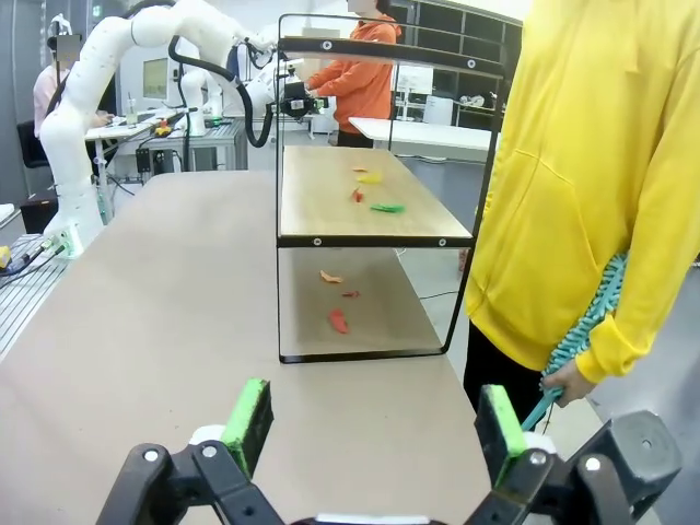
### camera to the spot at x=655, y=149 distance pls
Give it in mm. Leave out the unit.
350

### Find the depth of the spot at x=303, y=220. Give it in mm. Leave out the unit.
401

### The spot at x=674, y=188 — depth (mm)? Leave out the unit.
328

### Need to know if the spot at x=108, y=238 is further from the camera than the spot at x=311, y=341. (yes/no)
Yes

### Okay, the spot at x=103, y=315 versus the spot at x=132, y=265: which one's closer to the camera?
spot at x=103, y=315

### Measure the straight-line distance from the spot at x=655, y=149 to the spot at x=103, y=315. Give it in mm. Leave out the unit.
796

